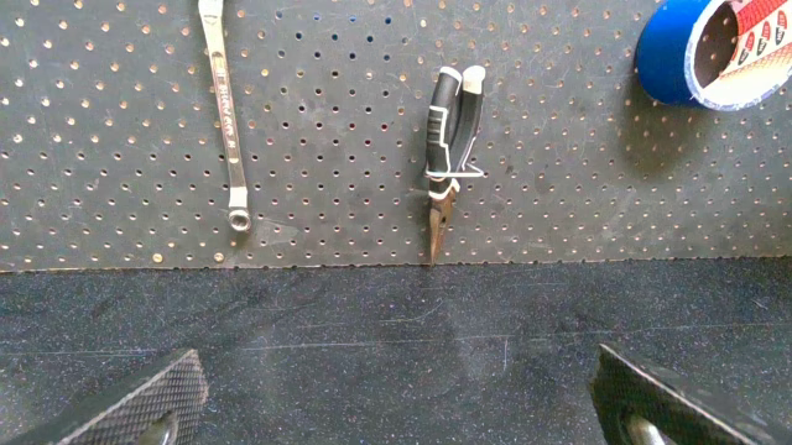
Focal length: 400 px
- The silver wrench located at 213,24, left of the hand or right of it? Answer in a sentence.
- For alignment with the silver wrench located at 213,24, the direction of travel is left.
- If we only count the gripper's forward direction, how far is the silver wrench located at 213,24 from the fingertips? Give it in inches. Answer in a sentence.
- The silver wrench located at 213,24 lies ahead of the gripper tips, along the gripper axis, by 8.3 in.
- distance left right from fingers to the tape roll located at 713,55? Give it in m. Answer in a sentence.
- Laterally, the tape roll located at 713,55 lies away from the gripper tips by 0.239 m to the right.
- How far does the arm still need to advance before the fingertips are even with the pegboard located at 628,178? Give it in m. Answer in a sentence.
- Along the gripper's pointing direction, the pegboard located at 628,178 lies ahead of the fingertips by 0.286 m.
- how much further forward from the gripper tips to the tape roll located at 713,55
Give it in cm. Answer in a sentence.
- The fingertips would draw even with the tape roll located at 713,55 after a forward move of 28.7 cm.
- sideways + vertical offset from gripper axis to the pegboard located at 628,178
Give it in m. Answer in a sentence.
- It's 0.200 m to the right and 0.051 m down in the gripper's frame.
